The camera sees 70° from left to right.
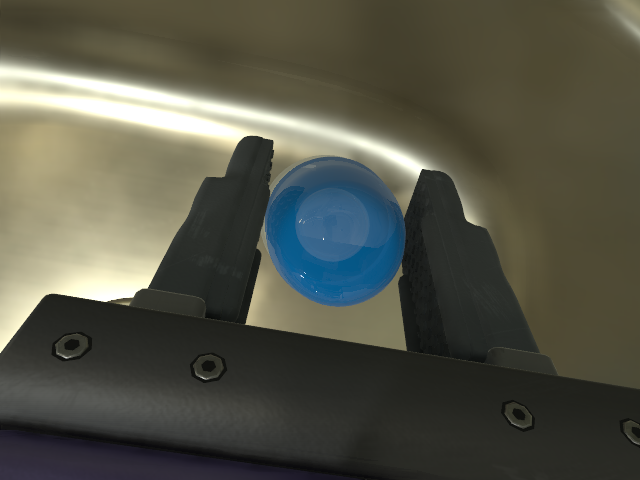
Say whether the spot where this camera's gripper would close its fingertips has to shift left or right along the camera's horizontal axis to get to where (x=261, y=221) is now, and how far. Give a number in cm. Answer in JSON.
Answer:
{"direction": "left", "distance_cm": 2.1}

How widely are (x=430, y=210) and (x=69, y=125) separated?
224 millimetres

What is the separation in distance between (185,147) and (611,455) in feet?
0.813

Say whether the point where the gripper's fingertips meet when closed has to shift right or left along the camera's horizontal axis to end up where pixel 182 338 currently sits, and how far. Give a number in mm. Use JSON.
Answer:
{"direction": "left", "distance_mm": 26}

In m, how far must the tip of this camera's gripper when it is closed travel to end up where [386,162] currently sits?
0.121

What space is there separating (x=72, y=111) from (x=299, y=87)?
0.130 metres

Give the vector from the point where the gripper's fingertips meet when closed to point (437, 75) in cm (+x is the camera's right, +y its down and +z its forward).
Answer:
(4.3, -5.2, 3.8)

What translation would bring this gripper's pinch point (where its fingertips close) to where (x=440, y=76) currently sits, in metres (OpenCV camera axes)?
(0.044, -0.052, 0.038)

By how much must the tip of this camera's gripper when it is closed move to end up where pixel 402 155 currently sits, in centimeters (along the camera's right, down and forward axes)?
(4.1, -3.2, 10.9)

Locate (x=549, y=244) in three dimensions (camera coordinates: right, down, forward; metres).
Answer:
(0.111, 0.002, 0.221)

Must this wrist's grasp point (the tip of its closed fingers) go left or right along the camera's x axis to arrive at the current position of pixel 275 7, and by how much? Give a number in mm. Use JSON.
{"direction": "left", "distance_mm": 23}

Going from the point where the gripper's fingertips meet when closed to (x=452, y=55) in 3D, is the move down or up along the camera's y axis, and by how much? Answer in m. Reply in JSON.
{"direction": "up", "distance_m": 0.053}

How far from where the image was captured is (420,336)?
4.62 inches

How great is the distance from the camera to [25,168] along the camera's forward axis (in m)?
0.260

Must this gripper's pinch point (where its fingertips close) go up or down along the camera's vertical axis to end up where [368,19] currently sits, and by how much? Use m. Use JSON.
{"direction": "up", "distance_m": 0.064}

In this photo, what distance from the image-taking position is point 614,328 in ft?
0.610

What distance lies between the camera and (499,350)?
0.279ft

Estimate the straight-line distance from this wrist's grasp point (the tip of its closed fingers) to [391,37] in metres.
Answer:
0.068

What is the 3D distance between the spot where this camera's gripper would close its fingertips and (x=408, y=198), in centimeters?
12.8

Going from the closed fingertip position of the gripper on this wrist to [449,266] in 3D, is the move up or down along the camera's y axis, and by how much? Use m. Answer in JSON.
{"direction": "down", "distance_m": 0.023}
